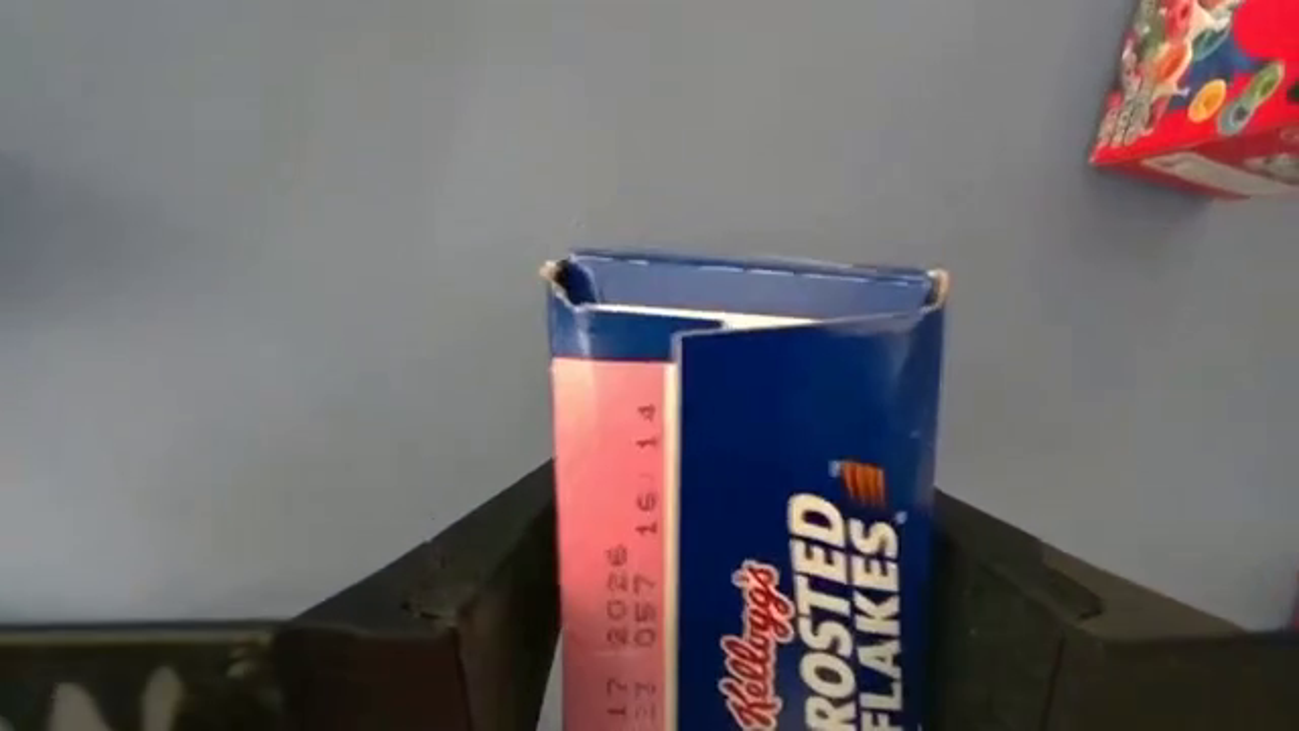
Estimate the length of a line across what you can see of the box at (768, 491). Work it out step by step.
True span ≈ 3.9 cm
Endpoints: (557, 491), (932, 491)
Span in pixels = 932 − 557 = 375 px
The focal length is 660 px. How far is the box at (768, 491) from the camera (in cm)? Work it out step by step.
Distance from the camera = focal length × true span ÷ span in pixels = 660 × 3.9 ÷ 375 = 6.9 cm
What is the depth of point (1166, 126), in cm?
15.4
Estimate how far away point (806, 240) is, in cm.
17.9
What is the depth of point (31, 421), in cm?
17.4
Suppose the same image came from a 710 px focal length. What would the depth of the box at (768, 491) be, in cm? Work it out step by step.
Distance from the camera = focal length × true span ÷ span in pixels = 710 × 3.9 ÷ 375 = 7.4 cm
